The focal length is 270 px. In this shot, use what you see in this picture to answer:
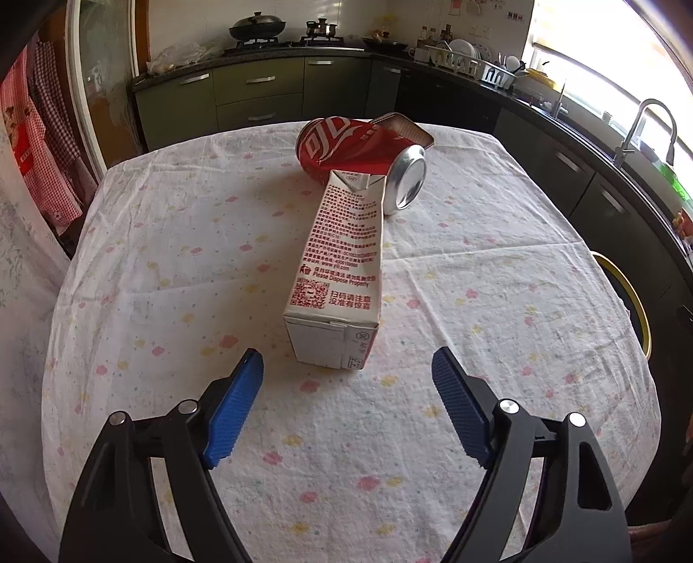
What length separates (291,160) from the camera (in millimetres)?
267

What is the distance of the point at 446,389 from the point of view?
0.318ft

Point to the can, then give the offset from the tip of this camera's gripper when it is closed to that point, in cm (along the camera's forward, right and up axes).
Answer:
(360, 152), offset (7.1, 1.4, 14.6)

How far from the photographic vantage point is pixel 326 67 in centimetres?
105.5

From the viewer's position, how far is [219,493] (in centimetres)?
9.1

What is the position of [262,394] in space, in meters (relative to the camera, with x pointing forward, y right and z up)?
(0.127, -0.043, -0.057)

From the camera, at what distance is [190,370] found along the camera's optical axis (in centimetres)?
12.9

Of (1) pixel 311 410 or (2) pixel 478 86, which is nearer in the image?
(1) pixel 311 410

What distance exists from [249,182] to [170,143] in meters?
1.273

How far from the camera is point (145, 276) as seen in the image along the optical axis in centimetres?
16.2

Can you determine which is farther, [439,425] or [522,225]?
[522,225]

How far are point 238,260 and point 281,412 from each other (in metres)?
0.109

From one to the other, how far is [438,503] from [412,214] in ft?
0.718

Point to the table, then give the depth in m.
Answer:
(498, 303), 0.177 m

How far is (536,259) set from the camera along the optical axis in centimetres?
21.3

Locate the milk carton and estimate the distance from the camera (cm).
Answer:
(338, 269), 11.4 cm

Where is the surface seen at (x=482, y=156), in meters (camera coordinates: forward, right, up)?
(0.325, 0.207, 0.193)

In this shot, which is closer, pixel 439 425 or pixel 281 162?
pixel 439 425

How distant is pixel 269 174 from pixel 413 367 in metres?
0.223

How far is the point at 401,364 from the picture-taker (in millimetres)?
144
